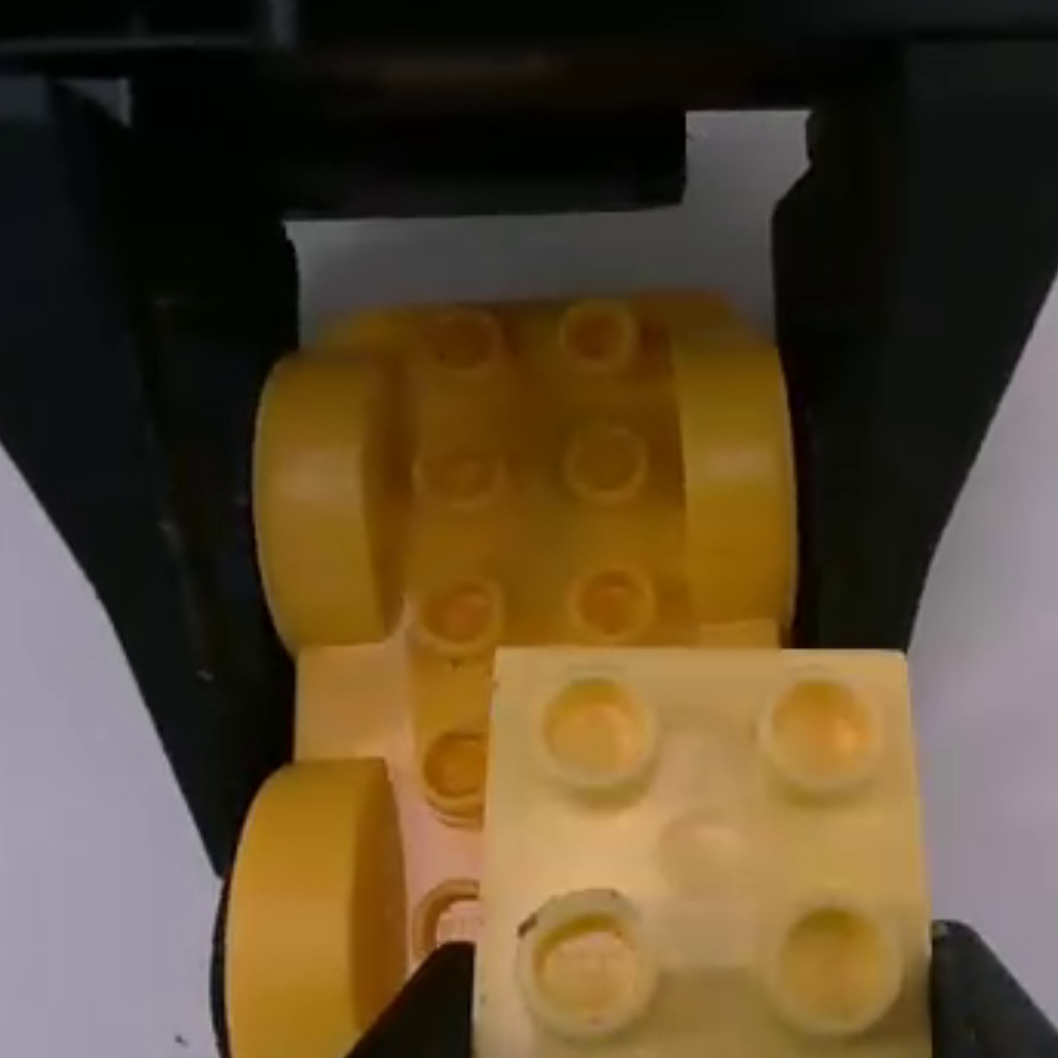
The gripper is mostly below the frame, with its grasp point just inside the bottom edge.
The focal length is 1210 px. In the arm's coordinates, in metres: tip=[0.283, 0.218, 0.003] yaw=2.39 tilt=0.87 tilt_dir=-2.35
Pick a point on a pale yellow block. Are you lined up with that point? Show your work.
Pale yellow block: at (702, 831)
Going straight down, the gripper lands at: (698, 1006)
Error right in the image ≈ 0.000 m
Error up in the image ≈ 0.013 m
Image right, in the arm's axes = (cos(yaw), sin(yaw)) = (cos(2.39), sin(2.39)) = (-0.731, 0.683)
Image up, in the arm's axes = (-sin(yaw), cos(yaw)) = (-0.683, -0.731)
Move = error right · image right + error up · image up = 0.000 · (-0.731, 0.683) + 0.013 · (-0.683, -0.731) = (-0.009, -0.010) m
Target = tip + move = (0.283, 0.218) + (-0.009, -0.010) = (0.274, 0.208) m
Length of the move = √((-0.009)² + (-0.010)²) = 0.013 m
Lined up (within 0.02 m)? 0.013 < 0.02, so yes
